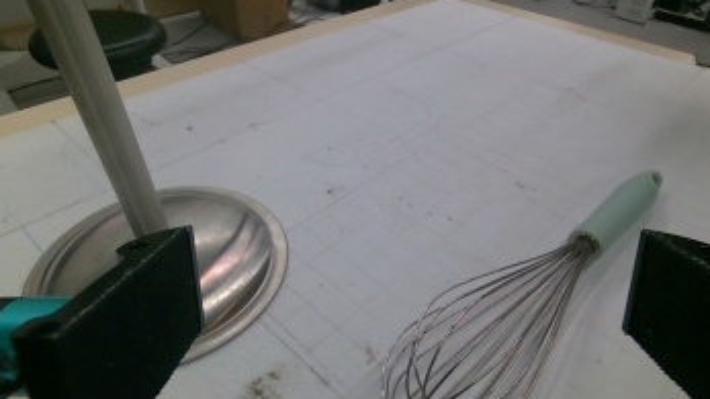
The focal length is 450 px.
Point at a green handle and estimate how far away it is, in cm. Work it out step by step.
Position in the image: (631, 197)
Edges: (607, 198), (630, 221)
Size in the image = sqrt((630 - 607)^2 + (221 - 198)^2) = 33 px
True size: about 2.1 cm
Distance = focal length * true size / size in the image = 450 * 2.1 / 33 = 28.6 cm
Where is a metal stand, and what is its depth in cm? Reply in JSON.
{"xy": [240, 238], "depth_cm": 28.0}
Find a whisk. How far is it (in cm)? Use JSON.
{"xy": [465, 359], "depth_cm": 22.9}
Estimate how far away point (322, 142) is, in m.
0.38
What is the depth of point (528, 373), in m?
0.22
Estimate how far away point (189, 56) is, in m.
2.06
